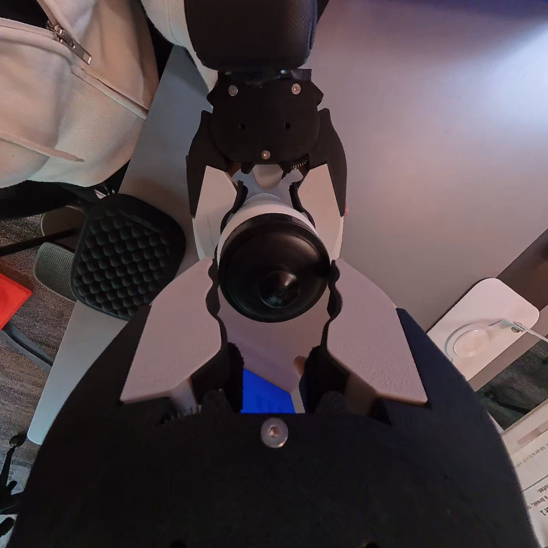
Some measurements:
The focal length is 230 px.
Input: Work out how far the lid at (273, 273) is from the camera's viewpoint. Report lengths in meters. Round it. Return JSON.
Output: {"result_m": 0.12}
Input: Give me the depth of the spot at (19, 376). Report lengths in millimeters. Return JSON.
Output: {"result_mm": 1269}
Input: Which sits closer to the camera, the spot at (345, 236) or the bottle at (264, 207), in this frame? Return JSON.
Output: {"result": "bottle at (264, 207)"}
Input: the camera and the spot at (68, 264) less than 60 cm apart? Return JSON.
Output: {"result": true}
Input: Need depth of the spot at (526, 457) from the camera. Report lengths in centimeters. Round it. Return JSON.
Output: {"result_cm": 29}
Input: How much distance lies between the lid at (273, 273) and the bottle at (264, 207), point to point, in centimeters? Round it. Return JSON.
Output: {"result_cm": 5}
